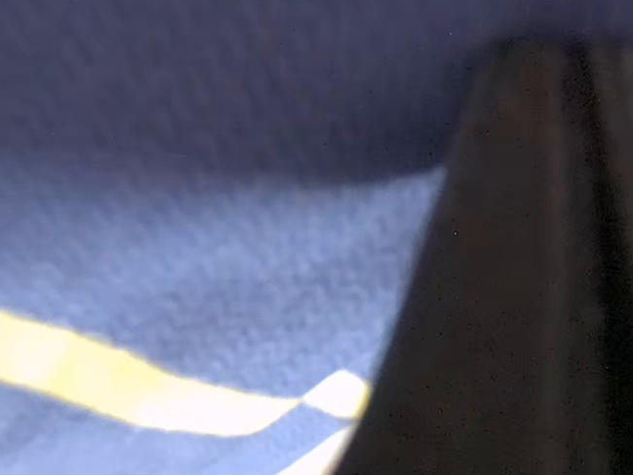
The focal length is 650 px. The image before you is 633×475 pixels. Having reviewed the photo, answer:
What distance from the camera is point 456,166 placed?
2.71 inches

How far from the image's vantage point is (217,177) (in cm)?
9.1

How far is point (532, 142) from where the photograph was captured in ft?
0.230

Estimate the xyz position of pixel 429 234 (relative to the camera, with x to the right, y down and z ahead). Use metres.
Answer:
(0.011, 0.000, 0.065)

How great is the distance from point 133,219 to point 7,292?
2.2 cm

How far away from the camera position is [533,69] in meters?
0.078

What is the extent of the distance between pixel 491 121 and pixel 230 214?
4.0cm

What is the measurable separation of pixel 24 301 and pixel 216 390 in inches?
1.65

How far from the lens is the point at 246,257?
0.343ft

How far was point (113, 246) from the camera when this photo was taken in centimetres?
9.7

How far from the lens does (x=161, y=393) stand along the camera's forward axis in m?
0.125

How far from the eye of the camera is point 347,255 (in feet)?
0.356

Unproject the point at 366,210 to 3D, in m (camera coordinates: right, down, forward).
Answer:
(0.008, -0.003, 0.102)

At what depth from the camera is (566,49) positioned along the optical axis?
81mm

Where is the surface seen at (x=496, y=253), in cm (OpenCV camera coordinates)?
(1.7, 0.2, 6.3)

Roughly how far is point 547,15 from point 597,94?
0.037 ft
